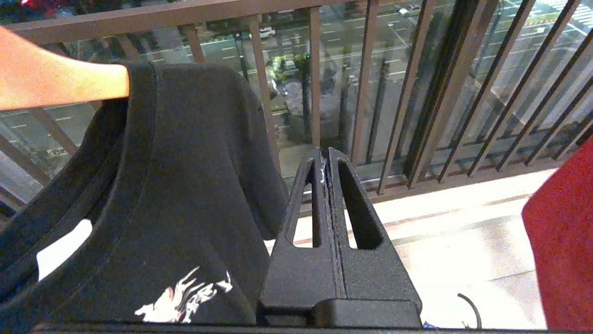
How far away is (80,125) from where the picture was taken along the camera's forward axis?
2.559 feet

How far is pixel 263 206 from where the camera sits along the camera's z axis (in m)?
0.448

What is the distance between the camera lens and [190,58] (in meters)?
0.668

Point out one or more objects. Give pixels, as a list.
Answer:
- black T-shirt (185, 186)
